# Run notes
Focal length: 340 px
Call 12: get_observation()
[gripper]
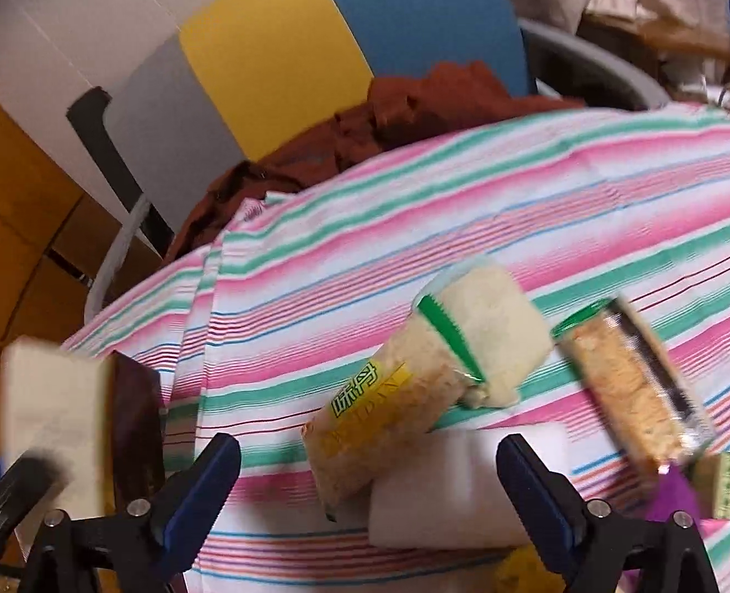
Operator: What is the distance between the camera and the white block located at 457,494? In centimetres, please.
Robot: Depth: 12.7cm.
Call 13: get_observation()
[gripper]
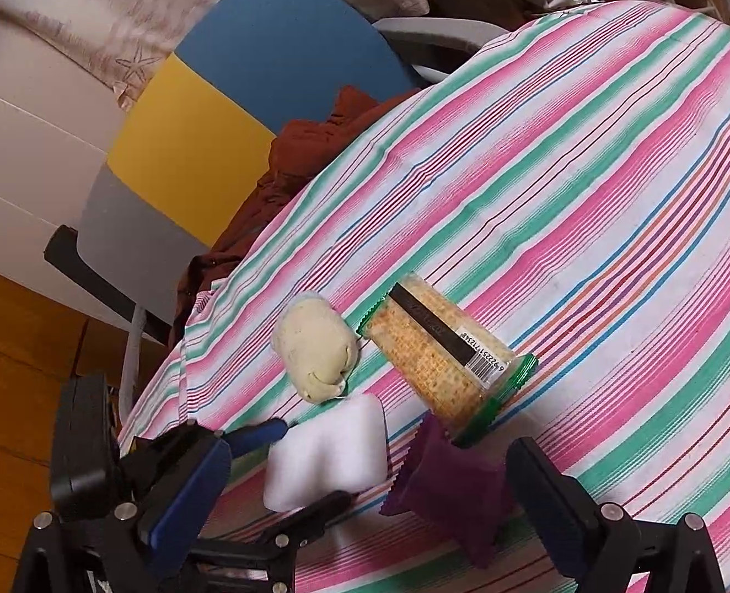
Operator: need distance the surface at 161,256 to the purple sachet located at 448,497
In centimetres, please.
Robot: 105.6cm or so.
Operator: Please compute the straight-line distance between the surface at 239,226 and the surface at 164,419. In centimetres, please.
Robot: Around 50.6cm, point to point.
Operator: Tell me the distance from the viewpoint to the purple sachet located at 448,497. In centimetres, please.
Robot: Looks like 12.6cm.
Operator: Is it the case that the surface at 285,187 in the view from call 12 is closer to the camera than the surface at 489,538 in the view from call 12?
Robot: No.
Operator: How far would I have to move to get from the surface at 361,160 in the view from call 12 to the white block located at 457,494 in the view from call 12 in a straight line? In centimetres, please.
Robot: Around 51.6cm.
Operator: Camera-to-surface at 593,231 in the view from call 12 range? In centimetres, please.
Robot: The depth is 19.2cm.
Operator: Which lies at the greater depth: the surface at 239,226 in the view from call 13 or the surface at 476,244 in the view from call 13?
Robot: Probably the surface at 239,226 in the view from call 13.
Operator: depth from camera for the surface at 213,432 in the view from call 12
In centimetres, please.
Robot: Roughly 21.3cm.
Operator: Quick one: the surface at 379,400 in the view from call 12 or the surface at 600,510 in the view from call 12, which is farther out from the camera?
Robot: The surface at 379,400 in the view from call 12 is the more distant one.
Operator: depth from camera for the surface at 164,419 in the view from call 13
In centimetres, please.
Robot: It's roughly 41.3cm from the lens.
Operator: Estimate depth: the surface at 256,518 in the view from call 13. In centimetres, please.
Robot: The depth is 22.0cm.
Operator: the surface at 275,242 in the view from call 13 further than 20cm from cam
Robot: Yes.
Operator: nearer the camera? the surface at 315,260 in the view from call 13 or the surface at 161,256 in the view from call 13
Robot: The surface at 315,260 in the view from call 13 is closest.
